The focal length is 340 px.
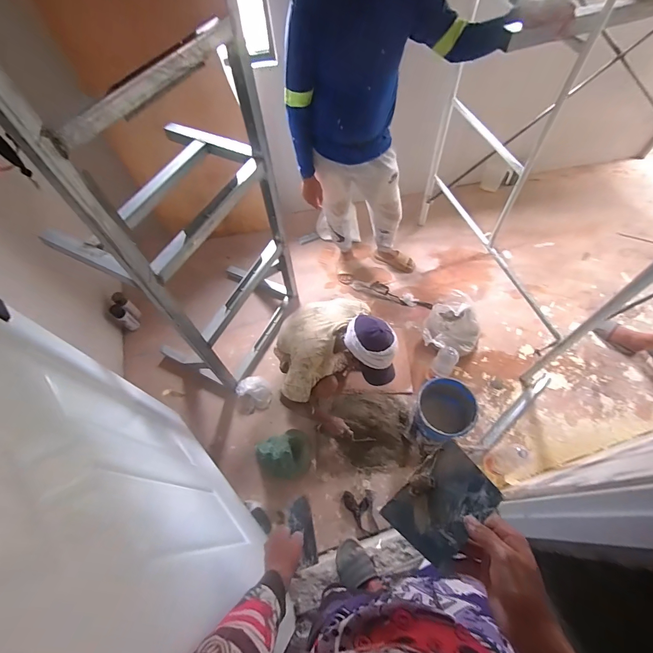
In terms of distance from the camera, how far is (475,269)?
7.205 ft

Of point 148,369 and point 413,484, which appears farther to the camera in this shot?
point 148,369

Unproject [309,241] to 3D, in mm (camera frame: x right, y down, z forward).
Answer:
(-116, -565, 2264)

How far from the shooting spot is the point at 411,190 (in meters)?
2.02

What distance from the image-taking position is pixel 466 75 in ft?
6.39

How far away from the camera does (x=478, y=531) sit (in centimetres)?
40.9

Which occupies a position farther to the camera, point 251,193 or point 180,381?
point 251,193

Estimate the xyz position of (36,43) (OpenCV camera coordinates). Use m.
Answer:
(-0.533, -0.521, 0.626)

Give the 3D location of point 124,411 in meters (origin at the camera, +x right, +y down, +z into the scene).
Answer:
(-0.640, 0.267, 1.078)

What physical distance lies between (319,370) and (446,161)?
1.64m

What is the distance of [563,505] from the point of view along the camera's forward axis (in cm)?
95.4

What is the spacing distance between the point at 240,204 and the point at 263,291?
2.126 feet

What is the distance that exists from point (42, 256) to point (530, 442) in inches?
103.56

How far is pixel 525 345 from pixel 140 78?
1952 mm

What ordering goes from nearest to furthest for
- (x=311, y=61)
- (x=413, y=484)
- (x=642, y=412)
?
1. (x=413, y=484)
2. (x=311, y=61)
3. (x=642, y=412)

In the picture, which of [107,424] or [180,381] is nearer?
[107,424]

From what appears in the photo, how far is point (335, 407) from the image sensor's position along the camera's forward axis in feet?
5.67

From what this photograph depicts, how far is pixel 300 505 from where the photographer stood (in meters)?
0.78

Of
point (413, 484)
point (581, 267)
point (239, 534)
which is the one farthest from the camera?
point (581, 267)

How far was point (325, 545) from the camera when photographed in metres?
1.49

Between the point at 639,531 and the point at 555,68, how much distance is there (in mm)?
2051

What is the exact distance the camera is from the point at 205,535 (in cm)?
98.0

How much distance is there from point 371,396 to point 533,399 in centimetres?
82.0
